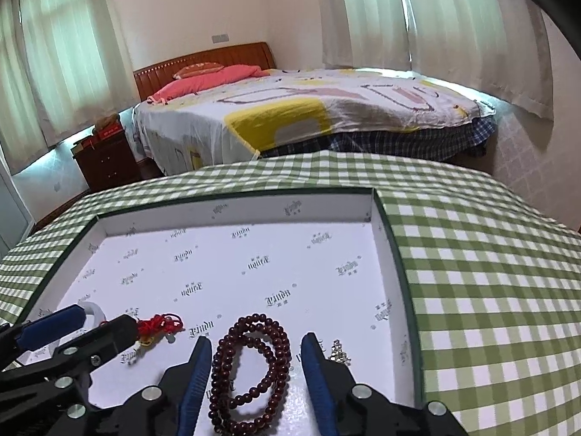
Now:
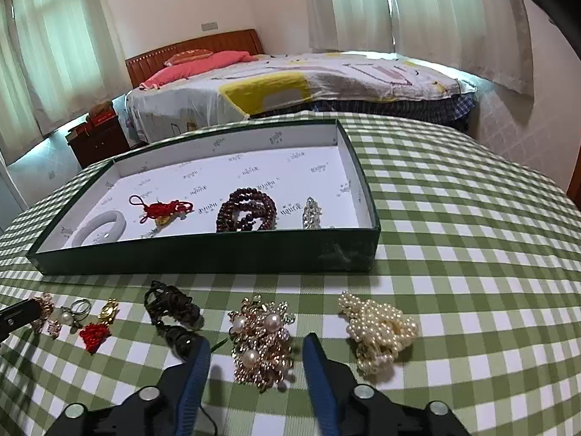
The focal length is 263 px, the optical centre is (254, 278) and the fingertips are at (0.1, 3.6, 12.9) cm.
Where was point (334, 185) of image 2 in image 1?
[368, 306]
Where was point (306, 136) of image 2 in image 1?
[331, 208]
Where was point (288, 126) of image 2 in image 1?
[309, 193]
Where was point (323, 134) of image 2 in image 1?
[353, 207]
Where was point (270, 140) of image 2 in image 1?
[285, 211]
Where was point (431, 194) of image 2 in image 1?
[471, 284]
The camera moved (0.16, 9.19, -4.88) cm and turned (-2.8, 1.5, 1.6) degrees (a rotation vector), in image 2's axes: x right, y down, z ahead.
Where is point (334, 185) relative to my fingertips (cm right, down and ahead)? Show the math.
Match in image 1: (368, 306)
Lens distortion: too large to triangulate
Depth by eye ≈ 21.9 cm
Right of the camera ≈ 7.3 cm
Down from the camera ≈ -8.4 cm
Offset = (right, down, depth) - fingertips = (7.3, -8.4, 21.9) - (0.1, 3.6, 12.9) = (7.2, -12.0, 9.0) cm
If I closed now, would that point be between the fingertips? no
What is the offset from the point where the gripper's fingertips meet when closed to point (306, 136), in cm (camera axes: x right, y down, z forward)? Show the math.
Match in image 1: (331, 208)
Lens distortion: too large to triangulate
Depth by eye ≈ 27.7 cm
Right of the camera ≈ 6.2 cm
Down from the camera ≈ -17.0 cm
Offset = (right, down, depth) - fingertips = (6.2, -17.0, 27.7) - (0.1, 3.6, 12.9) = (6.1, -20.6, 14.8) cm
If I closed now, would that point be between the fingertips? no
